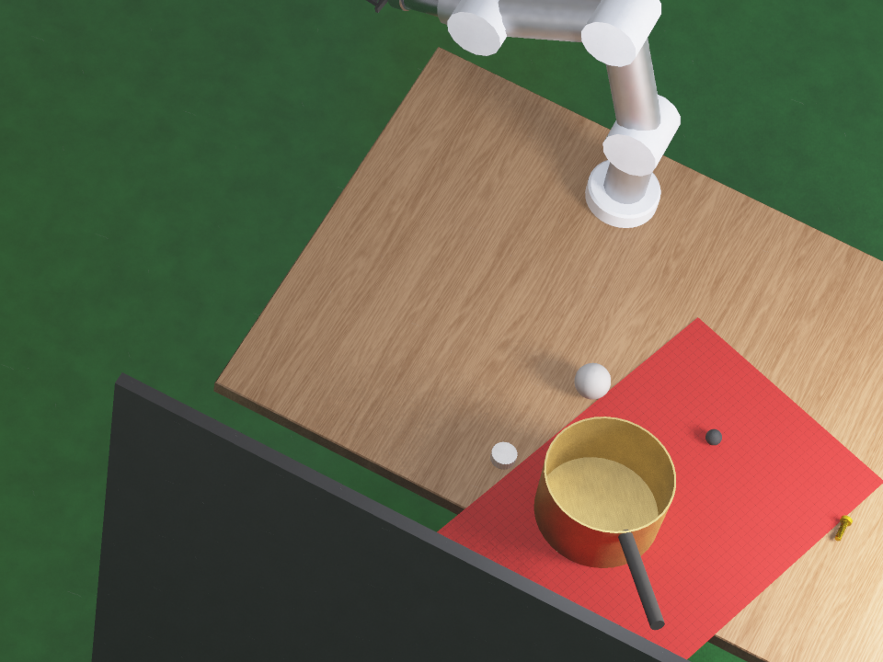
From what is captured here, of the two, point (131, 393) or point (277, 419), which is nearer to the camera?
point (131, 393)

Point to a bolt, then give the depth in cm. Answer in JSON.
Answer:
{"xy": [842, 527], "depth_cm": 467.8}

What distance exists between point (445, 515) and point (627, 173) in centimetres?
87.9

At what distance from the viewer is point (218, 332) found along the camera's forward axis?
5.578m

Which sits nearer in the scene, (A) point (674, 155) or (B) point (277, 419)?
(B) point (277, 419)

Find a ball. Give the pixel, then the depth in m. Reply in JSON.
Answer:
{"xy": [592, 381], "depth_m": 4.716}

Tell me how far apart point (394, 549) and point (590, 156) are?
1101mm

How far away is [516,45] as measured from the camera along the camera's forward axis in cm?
603.2

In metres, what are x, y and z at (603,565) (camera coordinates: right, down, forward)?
(0.244, 0.353, 4.593)

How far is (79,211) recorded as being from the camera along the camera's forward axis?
18.640ft

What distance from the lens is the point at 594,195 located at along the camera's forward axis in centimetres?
493.1

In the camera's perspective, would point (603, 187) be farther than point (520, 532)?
Yes

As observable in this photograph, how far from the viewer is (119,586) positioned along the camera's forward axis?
460.2cm

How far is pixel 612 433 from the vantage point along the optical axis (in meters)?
4.641

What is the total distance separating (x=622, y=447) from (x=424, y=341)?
361mm

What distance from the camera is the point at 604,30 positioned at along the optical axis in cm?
460.3

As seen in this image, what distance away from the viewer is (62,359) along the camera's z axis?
550.2 cm

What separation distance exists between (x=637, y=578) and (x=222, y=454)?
2.235 feet

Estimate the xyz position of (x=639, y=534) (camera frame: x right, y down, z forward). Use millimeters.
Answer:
(293, 302, 4530)
